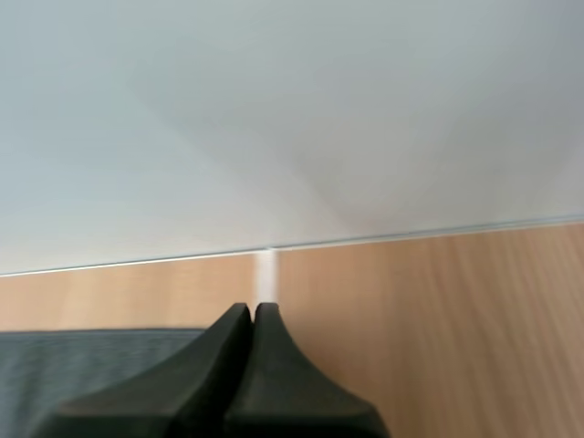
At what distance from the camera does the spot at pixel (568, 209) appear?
0.183 metres.
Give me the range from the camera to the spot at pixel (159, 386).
0.061 metres.
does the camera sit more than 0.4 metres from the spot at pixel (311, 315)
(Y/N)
N.
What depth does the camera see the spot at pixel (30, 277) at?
0.264 metres.
